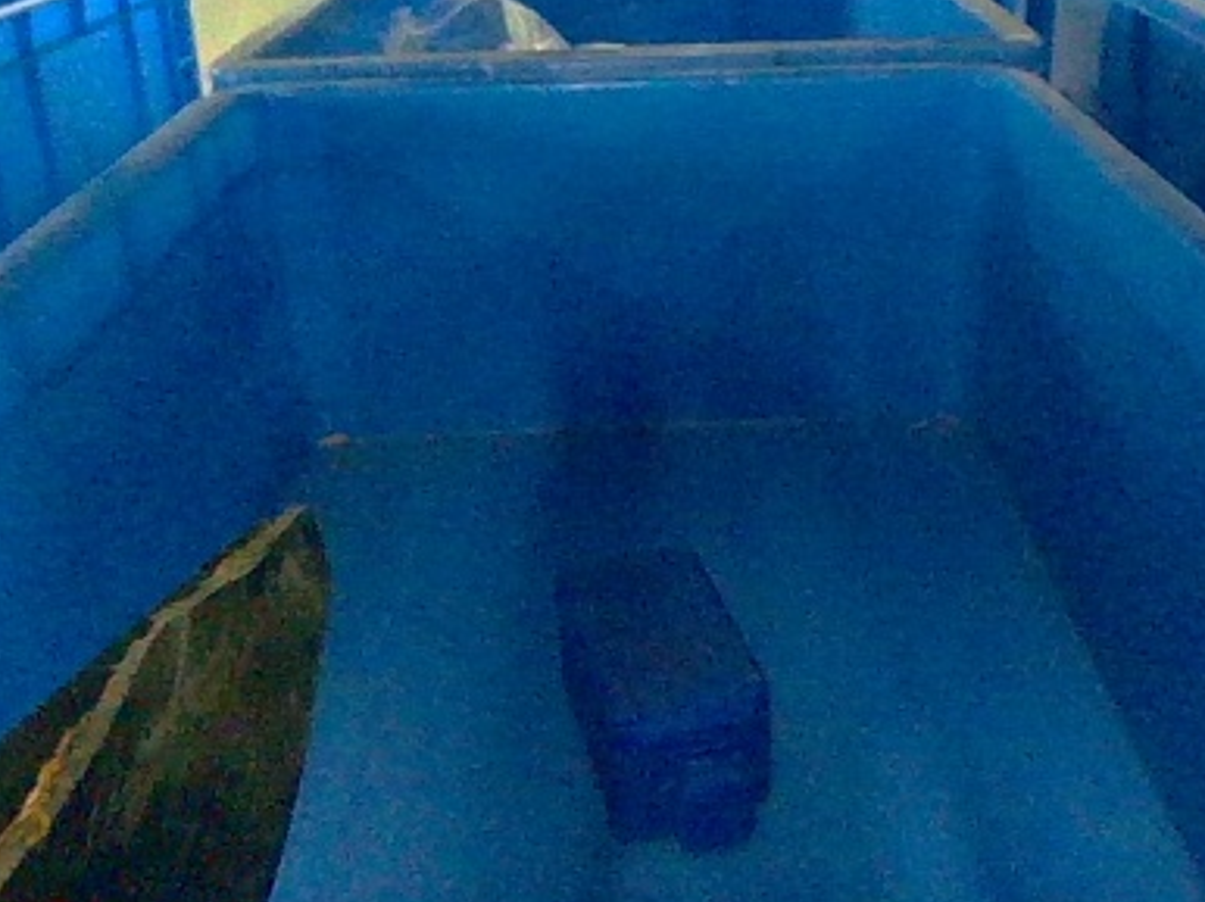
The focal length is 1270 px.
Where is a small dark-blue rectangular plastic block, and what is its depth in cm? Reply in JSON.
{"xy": [663, 688], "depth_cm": 33.6}
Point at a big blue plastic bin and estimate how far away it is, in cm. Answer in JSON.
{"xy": [79, 341], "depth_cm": 33.9}
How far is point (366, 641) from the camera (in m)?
0.423
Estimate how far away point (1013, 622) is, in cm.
42.5
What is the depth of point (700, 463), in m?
0.514
